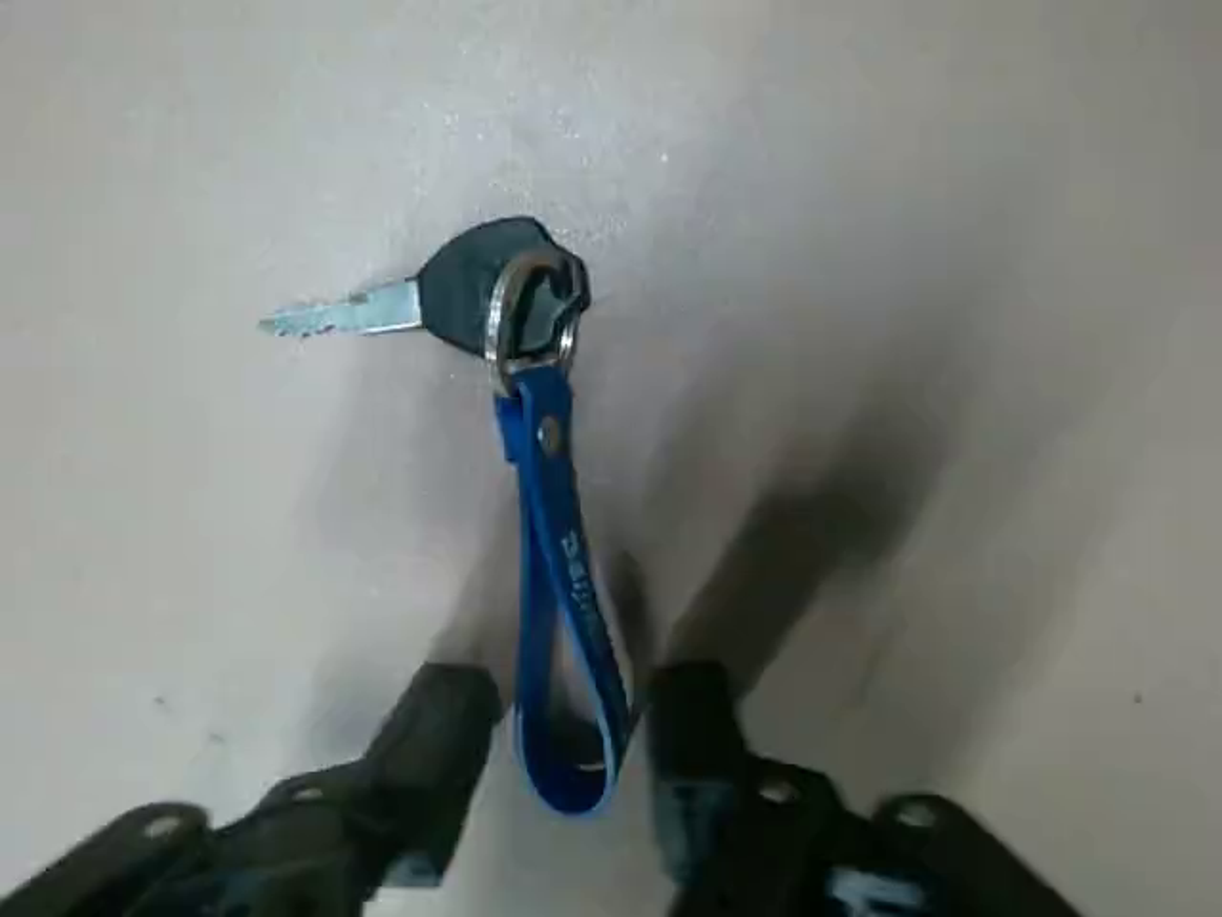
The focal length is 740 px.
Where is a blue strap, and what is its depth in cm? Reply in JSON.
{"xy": [575, 784], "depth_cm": 17.0}
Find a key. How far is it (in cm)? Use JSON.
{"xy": [443, 300], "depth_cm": 14.6}
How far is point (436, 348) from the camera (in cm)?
15.3
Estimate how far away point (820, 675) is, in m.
0.17
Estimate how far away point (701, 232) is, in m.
0.15
